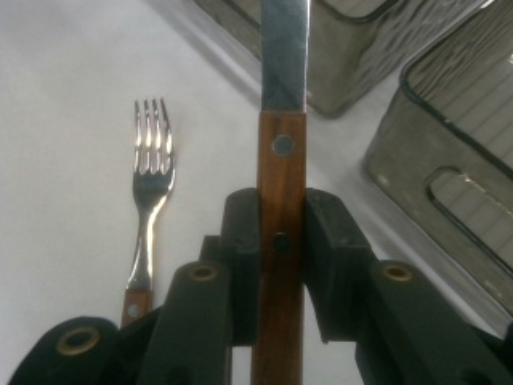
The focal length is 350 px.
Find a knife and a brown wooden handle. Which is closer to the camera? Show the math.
Knife: pixel (281, 156), depth ≈ 8.2 cm
Brown wooden handle: pixel (138, 303), depth ≈ 17.4 cm
Compare the depths: 8.2 < 17.4
Closer: knife
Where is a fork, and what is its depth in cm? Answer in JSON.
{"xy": [154, 153], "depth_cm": 20.8}
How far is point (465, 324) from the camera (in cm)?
5.4
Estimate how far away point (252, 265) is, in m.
0.07
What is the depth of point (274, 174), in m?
0.08
